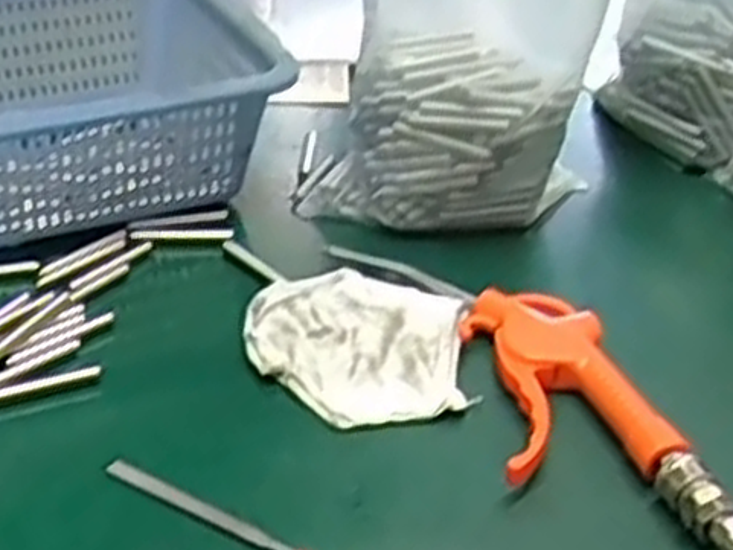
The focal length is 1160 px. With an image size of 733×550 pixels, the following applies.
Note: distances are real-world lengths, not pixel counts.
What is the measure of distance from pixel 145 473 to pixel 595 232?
38.6 cm

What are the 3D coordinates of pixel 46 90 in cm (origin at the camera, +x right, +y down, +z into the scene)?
(-22.6, -13.0, 81.4)

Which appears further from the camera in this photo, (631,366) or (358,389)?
(631,366)

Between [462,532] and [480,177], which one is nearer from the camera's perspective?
[462,532]

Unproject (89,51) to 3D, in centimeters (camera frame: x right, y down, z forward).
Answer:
(-19.5, -15.8, 81.2)

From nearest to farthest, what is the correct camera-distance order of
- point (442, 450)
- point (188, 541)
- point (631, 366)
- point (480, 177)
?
point (188, 541), point (442, 450), point (480, 177), point (631, 366)

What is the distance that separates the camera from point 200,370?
1.897ft

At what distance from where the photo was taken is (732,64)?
0.74 metres

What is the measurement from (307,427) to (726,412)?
12.86 inches

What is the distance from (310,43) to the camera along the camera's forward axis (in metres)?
1.01

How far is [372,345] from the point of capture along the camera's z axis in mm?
582

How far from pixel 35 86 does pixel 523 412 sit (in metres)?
0.45

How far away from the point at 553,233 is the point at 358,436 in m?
0.32

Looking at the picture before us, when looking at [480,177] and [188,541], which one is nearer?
[188,541]

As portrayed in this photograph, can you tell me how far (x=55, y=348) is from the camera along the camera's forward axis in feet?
1.91

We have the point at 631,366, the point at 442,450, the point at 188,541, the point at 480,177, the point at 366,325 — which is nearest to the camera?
the point at 188,541

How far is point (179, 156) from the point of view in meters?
0.67

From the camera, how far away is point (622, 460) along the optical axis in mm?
532

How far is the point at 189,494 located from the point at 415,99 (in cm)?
26.5

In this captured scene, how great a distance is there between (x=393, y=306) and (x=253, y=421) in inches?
4.17

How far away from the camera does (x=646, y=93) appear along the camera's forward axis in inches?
30.52

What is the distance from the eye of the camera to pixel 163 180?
0.68 meters

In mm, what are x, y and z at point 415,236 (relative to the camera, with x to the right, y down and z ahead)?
(29, -23, 700)
